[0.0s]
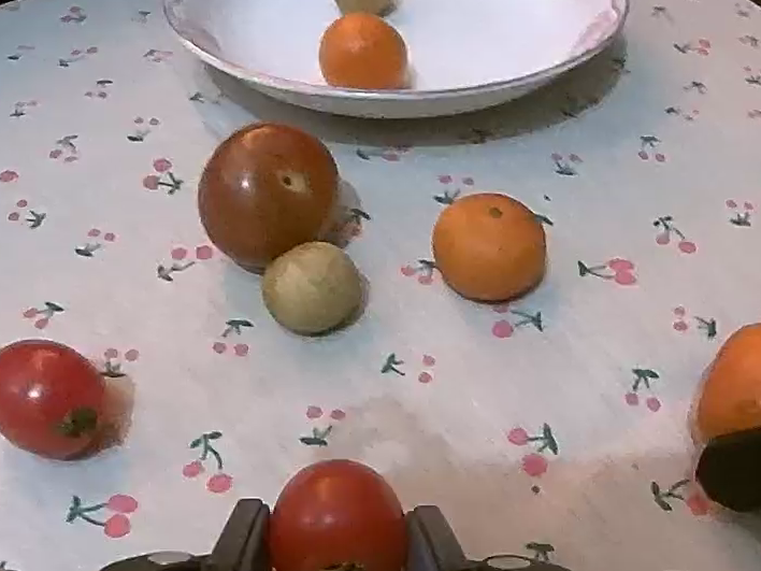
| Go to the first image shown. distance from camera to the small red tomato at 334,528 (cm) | 14.0 |
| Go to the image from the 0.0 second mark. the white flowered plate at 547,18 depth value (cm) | 31.2 |
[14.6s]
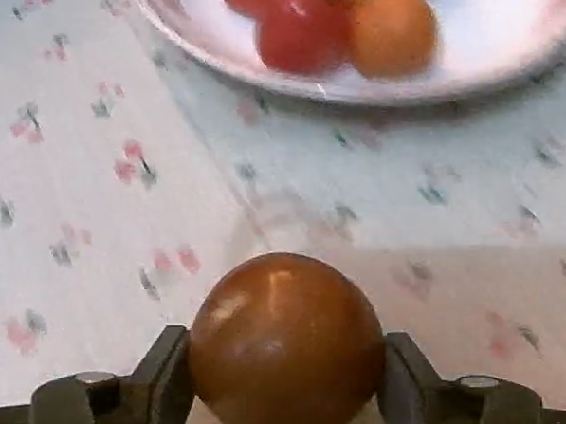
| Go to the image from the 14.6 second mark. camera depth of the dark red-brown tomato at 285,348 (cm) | 13.4 |
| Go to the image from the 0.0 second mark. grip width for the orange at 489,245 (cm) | 3.2 |
